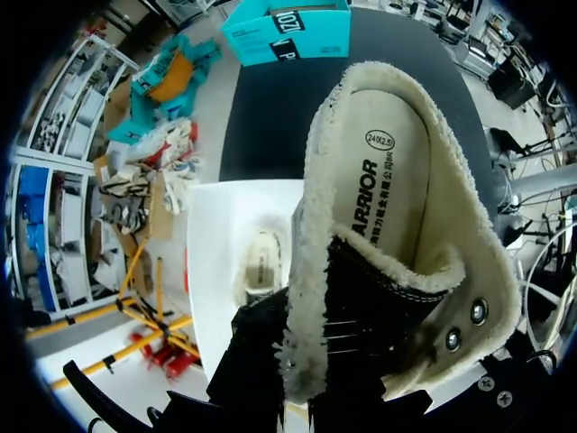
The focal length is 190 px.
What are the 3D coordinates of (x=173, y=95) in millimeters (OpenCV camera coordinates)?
(-953, -1007, 1033)

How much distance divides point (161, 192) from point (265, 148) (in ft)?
4.285

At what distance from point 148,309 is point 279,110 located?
1.905 metres

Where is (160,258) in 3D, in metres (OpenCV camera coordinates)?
(-1.124, 0.306, 1.312)

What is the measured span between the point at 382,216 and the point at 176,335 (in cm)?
171.9

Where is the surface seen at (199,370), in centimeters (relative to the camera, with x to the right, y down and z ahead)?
(-86.4, 135.9, 119.5)

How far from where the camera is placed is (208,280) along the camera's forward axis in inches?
11.64

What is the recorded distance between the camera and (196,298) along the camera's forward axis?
252 mm

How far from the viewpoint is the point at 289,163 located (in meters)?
0.362

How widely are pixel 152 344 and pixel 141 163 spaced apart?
159.6cm

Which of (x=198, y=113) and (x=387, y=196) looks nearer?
(x=387, y=196)

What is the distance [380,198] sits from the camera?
0.142 meters

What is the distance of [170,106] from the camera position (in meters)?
1.087

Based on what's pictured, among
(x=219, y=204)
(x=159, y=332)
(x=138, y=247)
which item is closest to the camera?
(x=219, y=204)

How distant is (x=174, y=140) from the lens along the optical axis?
3.717 ft

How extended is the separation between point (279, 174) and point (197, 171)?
1062mm

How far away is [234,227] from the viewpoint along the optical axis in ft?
1.215

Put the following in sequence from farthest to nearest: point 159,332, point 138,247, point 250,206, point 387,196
point 138,247
point 159,332
point 250,206
point 387,196

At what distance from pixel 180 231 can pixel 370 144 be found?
1.480 m

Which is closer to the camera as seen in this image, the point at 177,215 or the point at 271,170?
the point at 271,170

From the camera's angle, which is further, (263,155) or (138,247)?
(138,247)

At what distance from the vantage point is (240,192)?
1.195 feet

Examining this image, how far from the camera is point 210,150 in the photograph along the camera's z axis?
3.822 feet
